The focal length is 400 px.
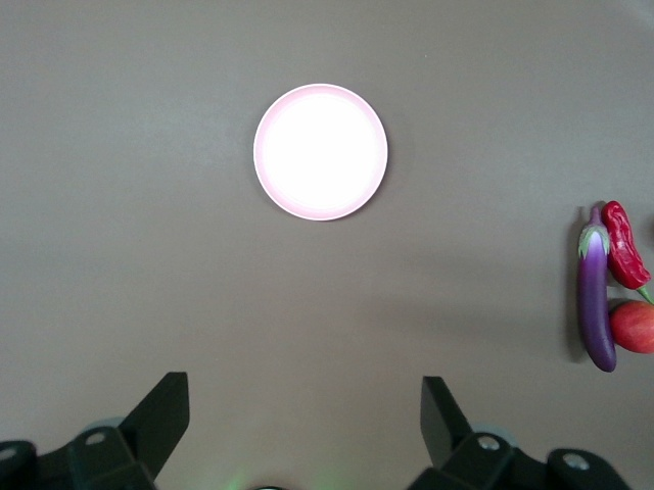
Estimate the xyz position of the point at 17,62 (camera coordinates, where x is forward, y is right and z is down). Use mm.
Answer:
(603, -478, -286)

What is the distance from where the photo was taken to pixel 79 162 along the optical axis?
62.3 centimetres

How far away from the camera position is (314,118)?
597 mm

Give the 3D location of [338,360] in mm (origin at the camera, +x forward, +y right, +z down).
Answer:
(654, 14, 184)

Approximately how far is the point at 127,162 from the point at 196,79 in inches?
6.72

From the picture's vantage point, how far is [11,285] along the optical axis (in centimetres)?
65.7

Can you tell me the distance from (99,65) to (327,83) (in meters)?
0.350

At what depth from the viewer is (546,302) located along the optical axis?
631mm

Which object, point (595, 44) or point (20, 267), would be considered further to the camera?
point (20, 267)

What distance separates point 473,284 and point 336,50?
0.416 m

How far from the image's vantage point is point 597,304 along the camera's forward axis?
592 mm

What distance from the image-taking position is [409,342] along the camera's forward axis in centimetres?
64.5

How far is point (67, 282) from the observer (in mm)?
652

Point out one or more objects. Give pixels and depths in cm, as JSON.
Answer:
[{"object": "long purple eggplant", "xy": [595, 300], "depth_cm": 59.2}, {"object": "round pale pink plate", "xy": [319, 152], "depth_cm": 60.5}]

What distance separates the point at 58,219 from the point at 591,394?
0.919 m

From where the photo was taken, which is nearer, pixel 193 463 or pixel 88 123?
pixel 88 123

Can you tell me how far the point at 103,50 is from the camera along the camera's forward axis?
59.6cm
